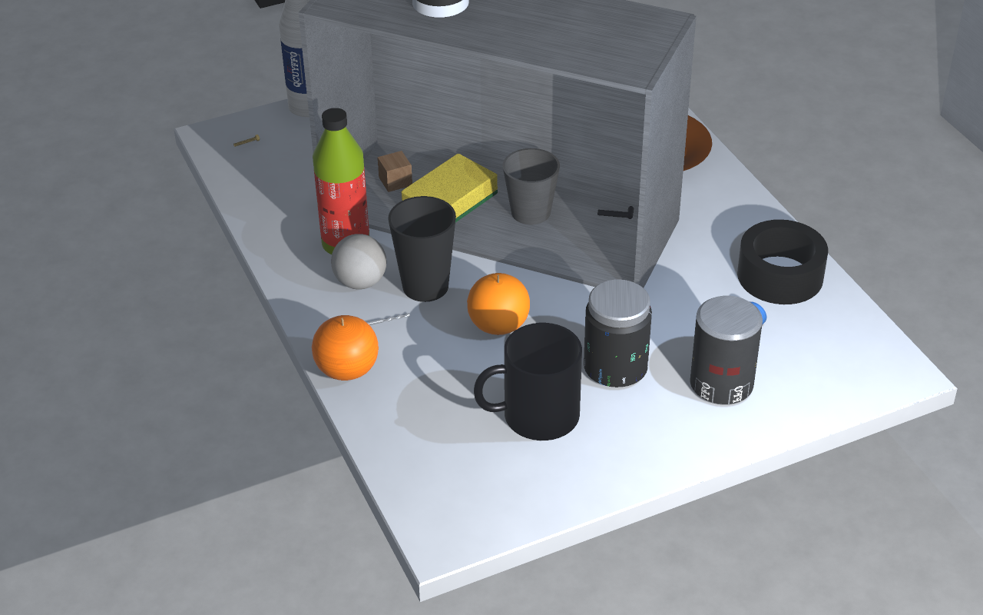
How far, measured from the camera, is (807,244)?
2.038m

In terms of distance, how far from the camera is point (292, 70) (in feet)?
7.431

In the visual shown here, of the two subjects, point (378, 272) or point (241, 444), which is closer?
point (378, 272)

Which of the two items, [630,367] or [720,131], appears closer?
[630,367]

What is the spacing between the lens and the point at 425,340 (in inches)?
77.42

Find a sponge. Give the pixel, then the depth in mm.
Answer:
(456, 184), 2129 mm

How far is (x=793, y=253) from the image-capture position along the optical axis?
2.064m

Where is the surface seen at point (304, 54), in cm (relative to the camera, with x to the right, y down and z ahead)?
(-22.7, -30.7, 197.8)

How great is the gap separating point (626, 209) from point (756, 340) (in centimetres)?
37.4

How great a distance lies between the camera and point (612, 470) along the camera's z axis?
71.15 inches

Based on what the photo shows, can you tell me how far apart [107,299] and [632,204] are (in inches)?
61.65

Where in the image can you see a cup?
[423,245]

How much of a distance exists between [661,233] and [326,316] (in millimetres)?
432

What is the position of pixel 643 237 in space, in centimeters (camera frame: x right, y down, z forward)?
(18.2, -8.4, 195.8)

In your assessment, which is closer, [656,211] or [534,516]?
[534,516]

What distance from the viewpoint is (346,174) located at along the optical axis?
78.70 inches

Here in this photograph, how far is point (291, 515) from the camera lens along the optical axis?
115.18 inches

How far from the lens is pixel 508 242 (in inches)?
82.35

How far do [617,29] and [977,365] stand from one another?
1.578 meters
